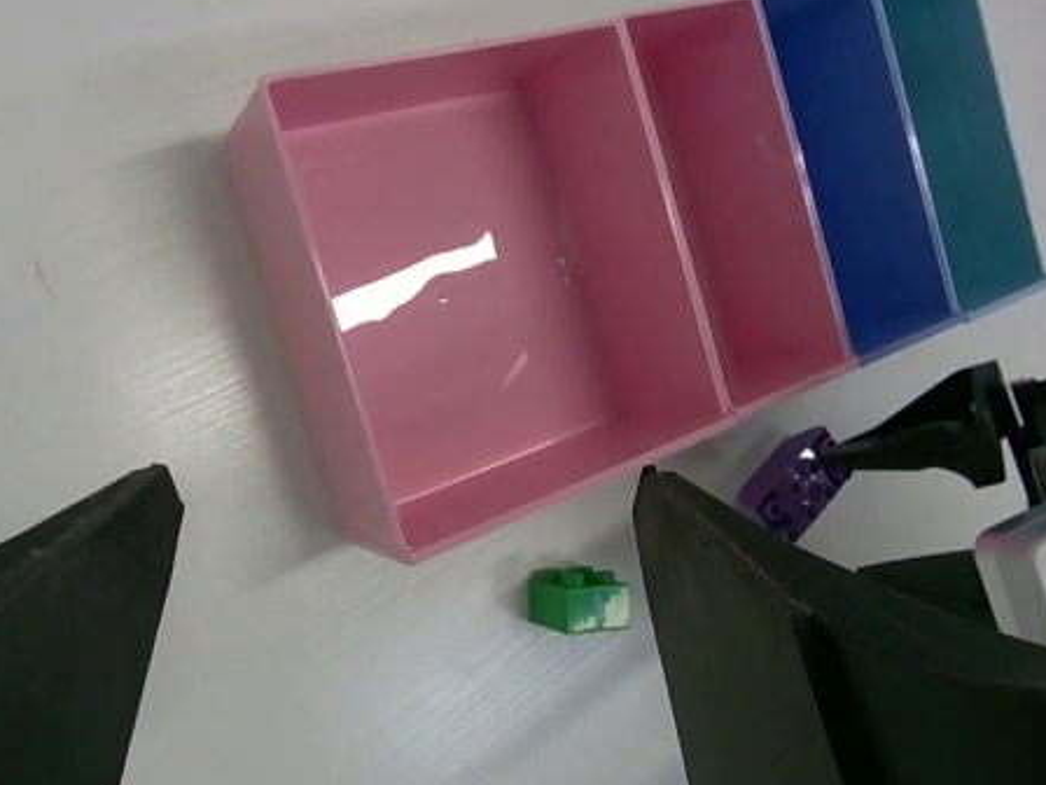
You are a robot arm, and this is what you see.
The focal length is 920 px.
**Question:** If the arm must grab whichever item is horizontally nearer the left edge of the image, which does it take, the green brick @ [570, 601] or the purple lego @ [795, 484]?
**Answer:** the green brick

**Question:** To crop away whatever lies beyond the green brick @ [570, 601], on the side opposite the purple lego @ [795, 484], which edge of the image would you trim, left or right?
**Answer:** left

